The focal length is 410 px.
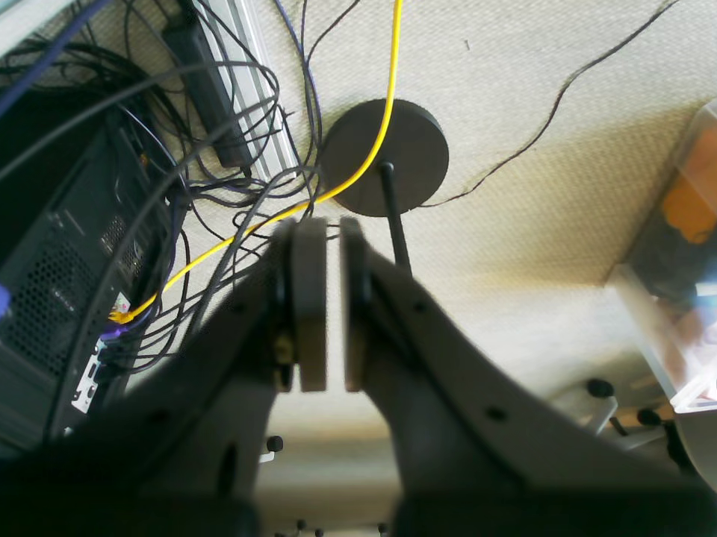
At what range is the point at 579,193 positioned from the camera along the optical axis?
2.685ft

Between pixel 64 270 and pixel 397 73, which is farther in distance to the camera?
pixel 397 73

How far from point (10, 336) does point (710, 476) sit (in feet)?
5.52

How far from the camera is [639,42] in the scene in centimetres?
61.4

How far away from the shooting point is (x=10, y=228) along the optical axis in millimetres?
375

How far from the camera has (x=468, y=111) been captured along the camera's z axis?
0.68m

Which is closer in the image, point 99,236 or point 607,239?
point 99,236

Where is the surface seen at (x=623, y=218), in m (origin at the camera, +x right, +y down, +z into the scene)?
(0.538, -0.103, 0.872)

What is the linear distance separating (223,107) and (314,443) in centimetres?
160.7

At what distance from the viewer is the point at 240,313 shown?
83 millimetres

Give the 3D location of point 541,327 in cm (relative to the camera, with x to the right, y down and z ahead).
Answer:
(50.9, 16.4, 117.9)

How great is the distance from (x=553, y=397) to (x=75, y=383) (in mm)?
1553

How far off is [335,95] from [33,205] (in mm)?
435

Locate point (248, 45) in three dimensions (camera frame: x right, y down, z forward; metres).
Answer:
(-0.153, -0.310, 0.555)

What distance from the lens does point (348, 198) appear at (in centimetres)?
75.9

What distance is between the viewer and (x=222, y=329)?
0.08 metres

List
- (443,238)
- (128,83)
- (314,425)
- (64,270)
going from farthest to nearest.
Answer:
(314,425) > (443,238) > (128,83) > (64,270)

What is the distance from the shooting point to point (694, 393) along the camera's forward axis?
2.647 ft

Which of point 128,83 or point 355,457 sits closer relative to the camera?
point 128,83

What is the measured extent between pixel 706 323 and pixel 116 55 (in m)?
1.08

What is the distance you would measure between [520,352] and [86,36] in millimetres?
1285

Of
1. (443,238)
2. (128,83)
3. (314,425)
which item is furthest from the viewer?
(314,425)

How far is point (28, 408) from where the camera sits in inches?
14.25
